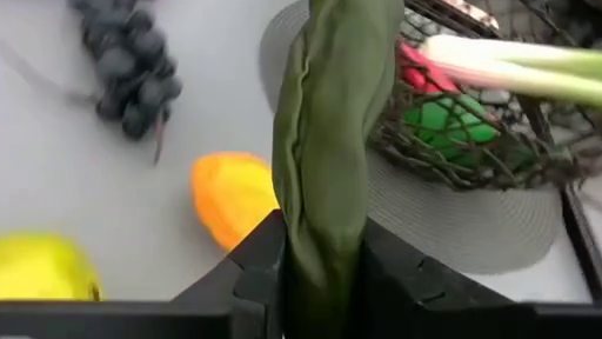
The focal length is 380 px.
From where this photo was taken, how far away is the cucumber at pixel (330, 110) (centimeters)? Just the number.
9.3
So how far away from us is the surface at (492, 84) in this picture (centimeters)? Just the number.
40.1
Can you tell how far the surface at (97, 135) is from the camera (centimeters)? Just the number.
23.8
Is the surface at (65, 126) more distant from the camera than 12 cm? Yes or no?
yes
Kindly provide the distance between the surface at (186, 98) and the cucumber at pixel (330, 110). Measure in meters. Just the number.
0.222
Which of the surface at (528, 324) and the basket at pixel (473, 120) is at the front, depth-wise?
surface at (528, 324)
